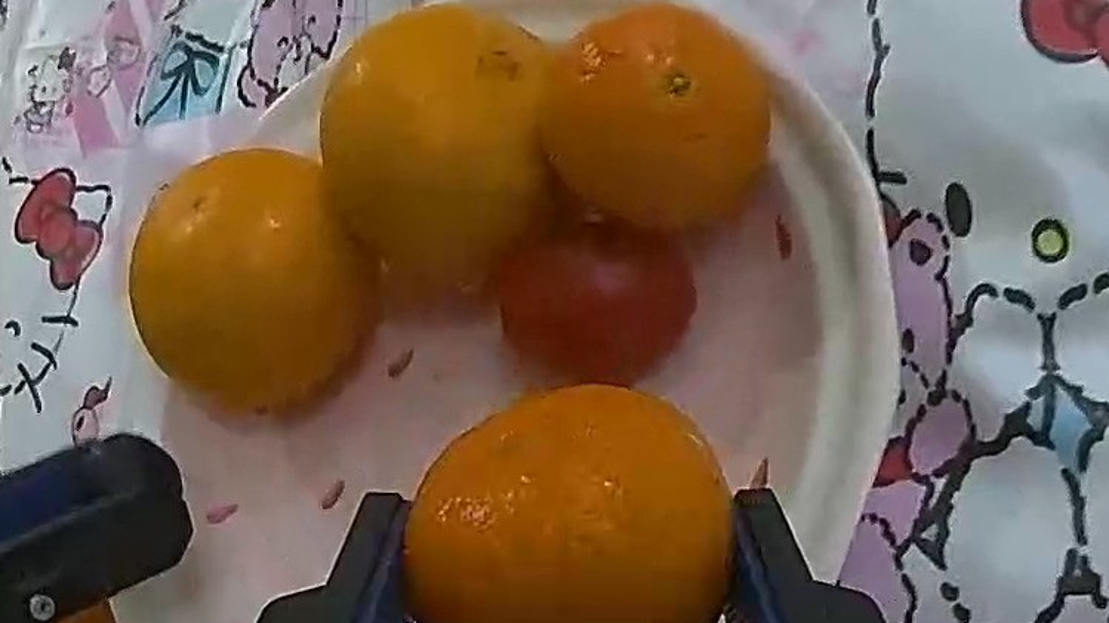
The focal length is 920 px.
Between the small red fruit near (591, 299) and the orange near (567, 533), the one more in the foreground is the orange.
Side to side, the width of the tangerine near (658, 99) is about 42 millimeters.
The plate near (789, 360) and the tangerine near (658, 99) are 54 millimeters apart.
